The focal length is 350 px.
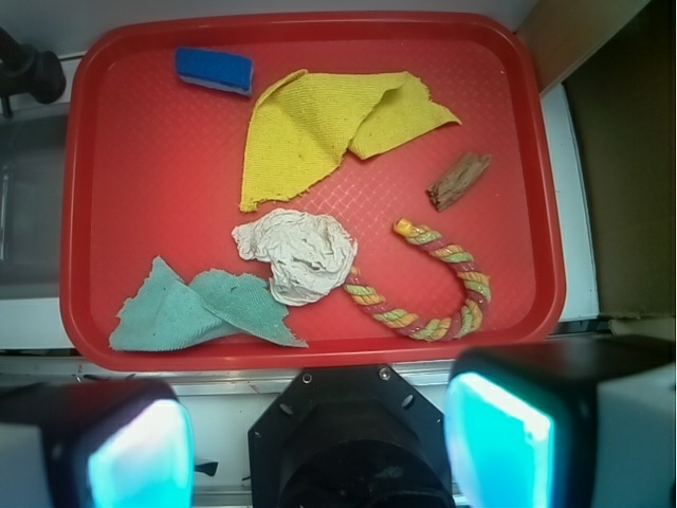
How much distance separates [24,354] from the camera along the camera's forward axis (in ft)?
0.941

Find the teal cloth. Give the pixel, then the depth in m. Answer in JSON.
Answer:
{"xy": [196, 309], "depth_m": 0.260}

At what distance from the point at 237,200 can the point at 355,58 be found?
16.9cm

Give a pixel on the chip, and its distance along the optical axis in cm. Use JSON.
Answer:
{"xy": [460, 180], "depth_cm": 29.0}

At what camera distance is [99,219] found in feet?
0.954

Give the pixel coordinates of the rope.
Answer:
[477, 287]

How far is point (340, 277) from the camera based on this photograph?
10.41 inches

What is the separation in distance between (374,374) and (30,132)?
381mm

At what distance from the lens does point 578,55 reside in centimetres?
26.4

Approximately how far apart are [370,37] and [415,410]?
1.065ft

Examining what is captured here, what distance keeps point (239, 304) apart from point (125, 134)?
0.600 feet

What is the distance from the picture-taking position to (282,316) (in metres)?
0.278

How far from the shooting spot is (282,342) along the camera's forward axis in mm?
270

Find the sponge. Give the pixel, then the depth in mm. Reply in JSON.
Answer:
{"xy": [214, 71], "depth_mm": 293}

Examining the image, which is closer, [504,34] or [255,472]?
[255,472]

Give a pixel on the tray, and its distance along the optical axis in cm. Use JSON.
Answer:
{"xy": [318, 32], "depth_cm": 30.7}

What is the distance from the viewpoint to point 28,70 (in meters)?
0.275

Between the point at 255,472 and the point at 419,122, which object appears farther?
the point at 419,122

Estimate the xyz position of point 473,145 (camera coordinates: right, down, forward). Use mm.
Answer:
(137, -103, 310)

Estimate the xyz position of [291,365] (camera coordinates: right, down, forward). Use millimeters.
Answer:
(-23, 82, 267)

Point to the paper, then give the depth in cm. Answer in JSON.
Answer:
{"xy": [298, 255], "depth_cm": 25.1}

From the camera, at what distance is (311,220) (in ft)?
0.878
